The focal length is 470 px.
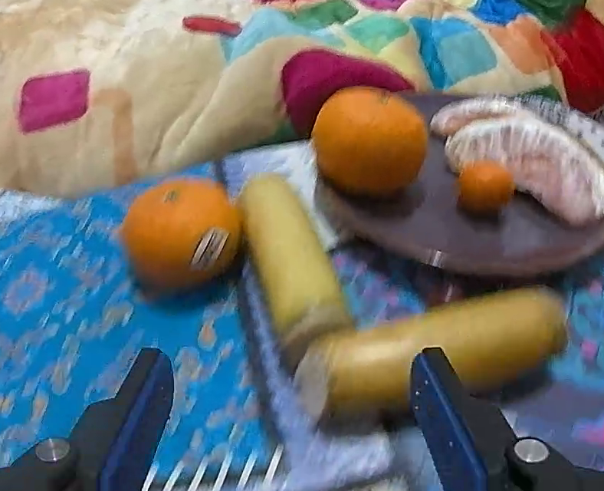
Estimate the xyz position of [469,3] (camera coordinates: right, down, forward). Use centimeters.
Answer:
(30.8, -43.9, 74.0)

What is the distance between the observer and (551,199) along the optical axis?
0.829 feet

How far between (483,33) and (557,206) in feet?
1.468

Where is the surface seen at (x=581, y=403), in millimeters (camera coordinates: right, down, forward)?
(126, 71, 177)

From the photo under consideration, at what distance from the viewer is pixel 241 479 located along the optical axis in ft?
0.549

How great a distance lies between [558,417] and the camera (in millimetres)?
174

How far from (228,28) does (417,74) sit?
266 millimetres

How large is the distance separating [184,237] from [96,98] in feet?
1.139

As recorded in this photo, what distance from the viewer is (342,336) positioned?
179 millimetres

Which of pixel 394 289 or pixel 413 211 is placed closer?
pixel 394 289

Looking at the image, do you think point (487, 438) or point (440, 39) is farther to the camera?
point (440, 39)

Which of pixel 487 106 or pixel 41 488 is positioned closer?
pixel 41 488

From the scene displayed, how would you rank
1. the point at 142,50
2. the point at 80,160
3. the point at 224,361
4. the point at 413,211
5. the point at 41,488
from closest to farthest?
1. the point at 41,488
2. the point at 224,361
3. the point at 413,211
4. the point at 80,160
5. the point at 142,50

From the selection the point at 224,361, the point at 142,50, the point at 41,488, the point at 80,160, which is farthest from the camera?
the point at 142,50

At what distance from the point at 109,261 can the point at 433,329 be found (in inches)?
7.15

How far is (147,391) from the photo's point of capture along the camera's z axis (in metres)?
0.097

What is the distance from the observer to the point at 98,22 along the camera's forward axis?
0.614 m

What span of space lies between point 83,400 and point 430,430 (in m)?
0.164

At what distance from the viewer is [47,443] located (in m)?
0.073

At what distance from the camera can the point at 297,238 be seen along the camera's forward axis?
227 millimetres

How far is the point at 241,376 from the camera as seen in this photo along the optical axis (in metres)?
0.204

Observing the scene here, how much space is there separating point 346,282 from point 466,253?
0.066 m

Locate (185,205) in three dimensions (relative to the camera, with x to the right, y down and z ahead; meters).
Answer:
(-0.057, -0.020, 0.225)
